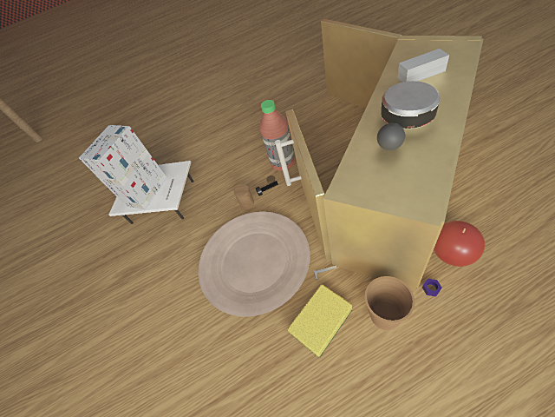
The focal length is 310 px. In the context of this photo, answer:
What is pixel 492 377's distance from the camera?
17.59 inches

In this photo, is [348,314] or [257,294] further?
[257,294]

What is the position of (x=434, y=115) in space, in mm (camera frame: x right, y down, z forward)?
(246, -144, 477)

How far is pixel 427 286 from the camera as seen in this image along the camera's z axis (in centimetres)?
52.8

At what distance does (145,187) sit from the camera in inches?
27.64

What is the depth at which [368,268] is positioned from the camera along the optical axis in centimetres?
54.8

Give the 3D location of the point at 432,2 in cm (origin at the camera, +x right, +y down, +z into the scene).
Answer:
(58.1, -77.3, 114.6)

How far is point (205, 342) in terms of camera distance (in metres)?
0.56

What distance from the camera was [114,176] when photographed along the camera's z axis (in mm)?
623

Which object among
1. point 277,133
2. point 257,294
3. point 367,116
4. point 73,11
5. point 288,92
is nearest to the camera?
point 367,116

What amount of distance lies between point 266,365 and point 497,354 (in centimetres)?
35.9

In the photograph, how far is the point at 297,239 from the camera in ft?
2.10

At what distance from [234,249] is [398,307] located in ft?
1.12

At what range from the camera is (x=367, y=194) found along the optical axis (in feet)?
1.40

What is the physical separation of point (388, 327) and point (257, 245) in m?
0.30

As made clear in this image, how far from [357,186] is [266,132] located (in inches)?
12.66

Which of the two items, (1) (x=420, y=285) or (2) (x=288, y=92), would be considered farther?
(2) (x=288, y=92)

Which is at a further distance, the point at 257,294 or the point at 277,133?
the point at 277,133

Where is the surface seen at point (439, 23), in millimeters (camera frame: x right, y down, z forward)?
(554, -632, 1046)

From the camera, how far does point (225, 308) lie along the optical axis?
0.58 metres

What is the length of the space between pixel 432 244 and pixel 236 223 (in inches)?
16.34

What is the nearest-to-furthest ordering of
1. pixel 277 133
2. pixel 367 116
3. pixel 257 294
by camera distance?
pixel 367 116, pixel 257 294, pixel 277 133

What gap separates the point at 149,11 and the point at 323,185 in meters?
1.72
